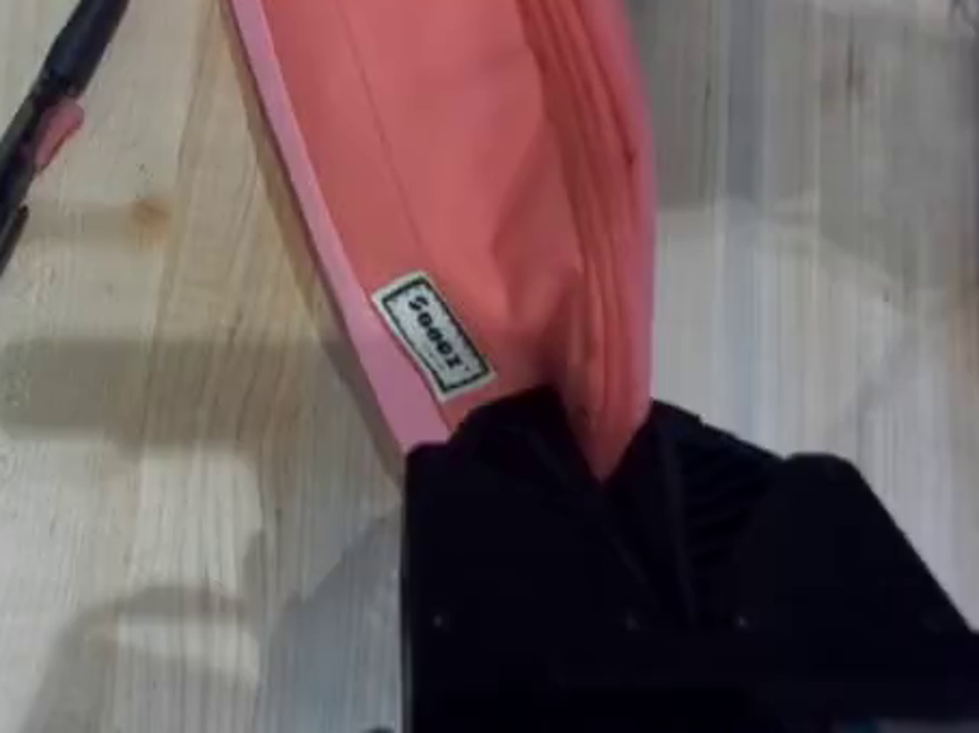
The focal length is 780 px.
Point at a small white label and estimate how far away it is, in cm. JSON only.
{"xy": [449, 358], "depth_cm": 20.0}
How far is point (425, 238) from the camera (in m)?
0.20
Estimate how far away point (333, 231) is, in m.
0.21
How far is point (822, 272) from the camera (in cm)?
29.1
